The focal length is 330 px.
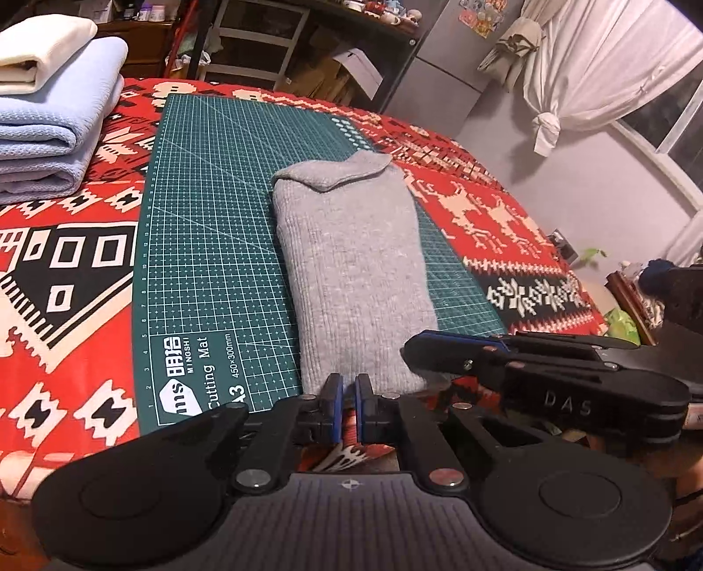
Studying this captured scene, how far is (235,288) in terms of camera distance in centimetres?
19.7

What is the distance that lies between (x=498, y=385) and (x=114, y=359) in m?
0.190

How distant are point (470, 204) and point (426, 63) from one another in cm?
131.9

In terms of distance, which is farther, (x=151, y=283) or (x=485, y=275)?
(x=485, y=275)

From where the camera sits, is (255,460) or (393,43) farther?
(393,43)

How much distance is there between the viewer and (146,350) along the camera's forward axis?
14.8 centimetres

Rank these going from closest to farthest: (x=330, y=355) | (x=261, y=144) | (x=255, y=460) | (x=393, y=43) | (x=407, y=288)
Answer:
(x=255, y=460) < (x=330, y=355) < (x=407, y=288) < (x=261, y=144) < (x=393, y=43)

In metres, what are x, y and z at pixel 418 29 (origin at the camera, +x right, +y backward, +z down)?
(0.324, -1.132, -1.342)

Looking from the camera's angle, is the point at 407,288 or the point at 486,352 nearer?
the point at 486,352

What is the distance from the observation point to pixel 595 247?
1.140 metres

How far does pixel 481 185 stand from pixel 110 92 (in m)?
0.599

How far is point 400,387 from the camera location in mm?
177

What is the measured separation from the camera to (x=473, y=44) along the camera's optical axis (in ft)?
3.822

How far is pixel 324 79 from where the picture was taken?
4.298ft

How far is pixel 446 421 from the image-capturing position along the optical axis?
3.55 inches

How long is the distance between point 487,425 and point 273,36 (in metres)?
1.871

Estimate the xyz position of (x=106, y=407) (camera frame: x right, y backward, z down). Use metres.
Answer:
(-0.120, -0.121, 0.050)

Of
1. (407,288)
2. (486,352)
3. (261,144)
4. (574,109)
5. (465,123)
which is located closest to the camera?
(486,352)

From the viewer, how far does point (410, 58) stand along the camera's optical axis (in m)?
1.222

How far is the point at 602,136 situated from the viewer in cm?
99.4

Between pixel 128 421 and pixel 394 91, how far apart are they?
1.709m

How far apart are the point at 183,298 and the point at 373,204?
0.159 metres

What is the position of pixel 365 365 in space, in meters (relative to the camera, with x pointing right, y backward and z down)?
(0.008, -0.174, 0.032)
